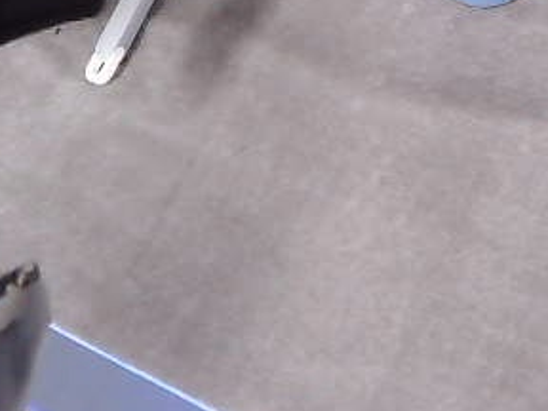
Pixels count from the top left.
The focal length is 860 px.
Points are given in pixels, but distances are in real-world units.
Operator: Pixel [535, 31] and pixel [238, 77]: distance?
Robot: 16 cm.
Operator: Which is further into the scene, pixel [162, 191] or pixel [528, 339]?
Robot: Pixel [162, 191].
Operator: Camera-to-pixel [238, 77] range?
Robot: 47 cm.
